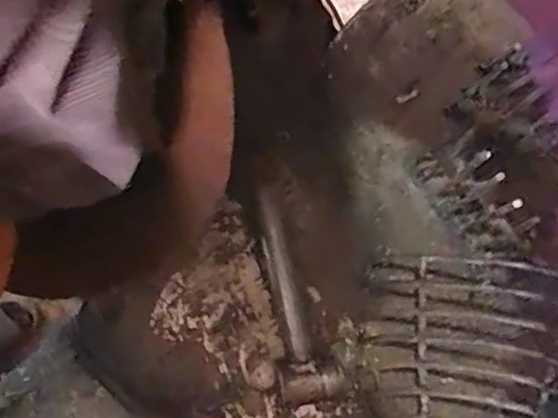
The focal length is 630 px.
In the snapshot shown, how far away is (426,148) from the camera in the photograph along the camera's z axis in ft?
1.838

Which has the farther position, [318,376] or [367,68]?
[367,68]

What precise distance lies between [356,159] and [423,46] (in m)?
0.119

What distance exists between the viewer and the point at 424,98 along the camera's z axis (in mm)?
568

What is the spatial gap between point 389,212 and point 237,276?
0.144 metres

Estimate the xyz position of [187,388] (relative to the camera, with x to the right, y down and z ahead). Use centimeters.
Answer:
(-7.6, 14.8, 51.5)

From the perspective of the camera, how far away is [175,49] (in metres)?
0.272

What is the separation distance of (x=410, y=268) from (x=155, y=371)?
0.233 meters

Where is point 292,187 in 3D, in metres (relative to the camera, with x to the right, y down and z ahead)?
(0.012, -0.019, 0.554)

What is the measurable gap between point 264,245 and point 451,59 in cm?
23.8

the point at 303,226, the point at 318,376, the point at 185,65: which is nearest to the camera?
the point at 185,65

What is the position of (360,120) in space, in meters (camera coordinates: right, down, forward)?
(0.073, -0.079, 0.564)

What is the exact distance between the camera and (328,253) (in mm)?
548

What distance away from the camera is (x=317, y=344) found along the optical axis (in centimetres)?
53.3

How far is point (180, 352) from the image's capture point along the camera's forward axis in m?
0.522

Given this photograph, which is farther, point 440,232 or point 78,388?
point 440,232

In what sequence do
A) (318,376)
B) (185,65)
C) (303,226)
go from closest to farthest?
(185,65) → (318,376) → (303,226)

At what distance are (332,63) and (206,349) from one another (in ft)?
0.894

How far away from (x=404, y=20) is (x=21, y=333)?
1.060 meters

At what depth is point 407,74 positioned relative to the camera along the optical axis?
57.0 centimetres

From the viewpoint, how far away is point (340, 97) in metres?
0.564

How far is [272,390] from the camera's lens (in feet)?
1.707

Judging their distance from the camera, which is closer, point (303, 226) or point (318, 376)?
point (318, 376)
